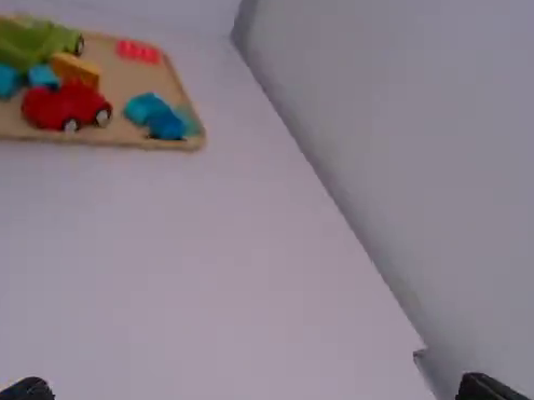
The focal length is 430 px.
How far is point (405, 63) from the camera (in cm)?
52.4
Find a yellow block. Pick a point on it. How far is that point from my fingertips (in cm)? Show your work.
Where the fingertips would meet: at (255, 399), depth ≈ 9.5 cm
Yellow block: at (65, 66), depth ≈ 53.0 cm
Ahead = object depth - fingertip depth = 53.0 - 9.5 = 43.5 cm
Right of the fingertips ≈ -23.8 cm
Down from the fingertips ≈ -26.0 cm
Distance = sqrt(ahead^2 + right^2 + down^2) = sqrt(43.5^2 + (-23.8)^2 + (-26.0)^2) = 56.0 cm
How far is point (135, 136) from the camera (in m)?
0.528
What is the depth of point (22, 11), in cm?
63.8
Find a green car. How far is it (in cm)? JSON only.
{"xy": [19, 44], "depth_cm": 51.0}
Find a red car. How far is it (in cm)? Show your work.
Pixel: (68, 107)
Opposite edges: (23, 114), (105, 101)
Apparent span = sqrt((105 - 23)^2 + (114 - 101)^2) = 83 px
True span ≈ 9.2 cm
Depth = focal length * true span / apparent span = 430 * 9.2 / 83 = 47.7 cm
